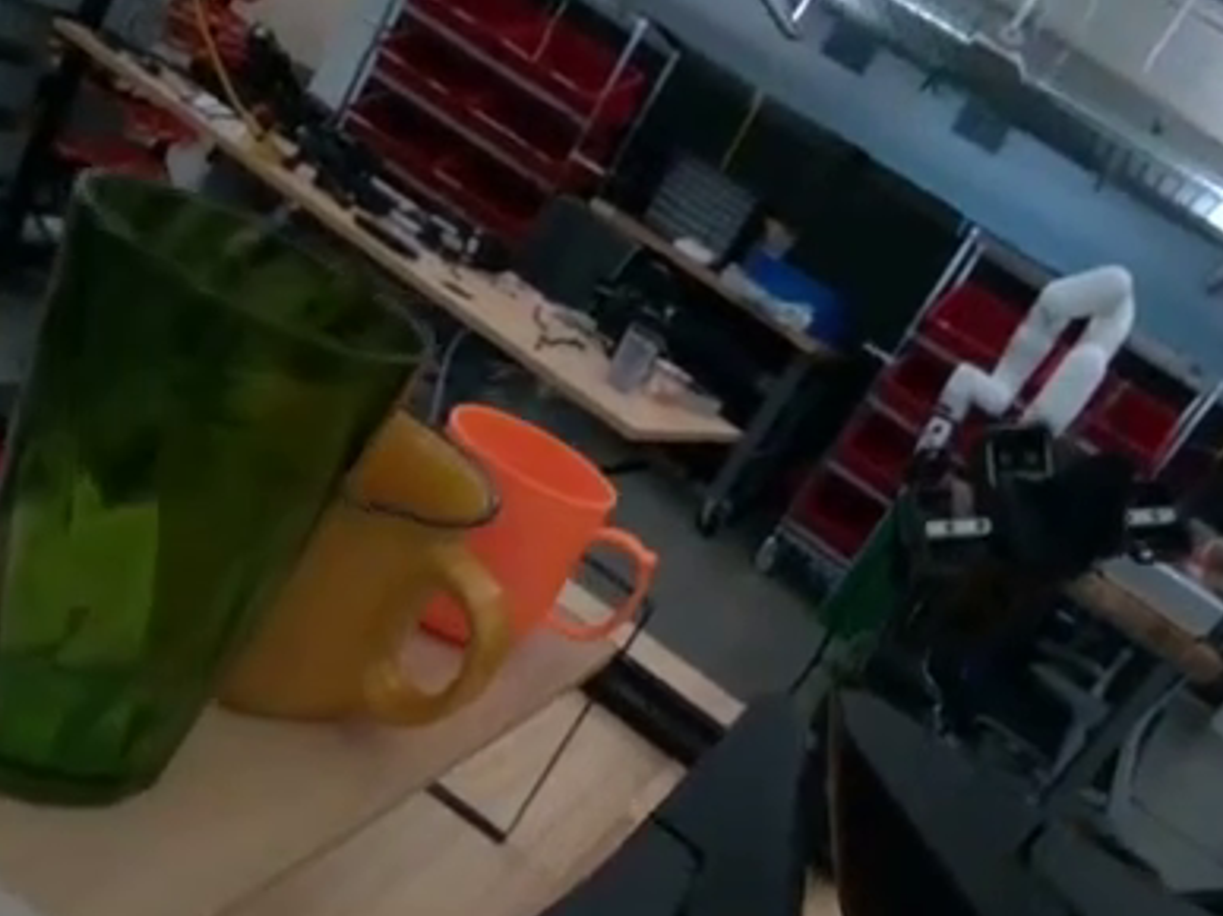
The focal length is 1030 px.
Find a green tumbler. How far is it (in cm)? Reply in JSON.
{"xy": [229, 352], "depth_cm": 23.8}
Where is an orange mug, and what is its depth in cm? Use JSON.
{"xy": [567, 529], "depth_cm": 46.2}
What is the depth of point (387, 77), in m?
4.854
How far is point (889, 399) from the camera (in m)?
4.868
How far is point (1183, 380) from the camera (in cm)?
473.1
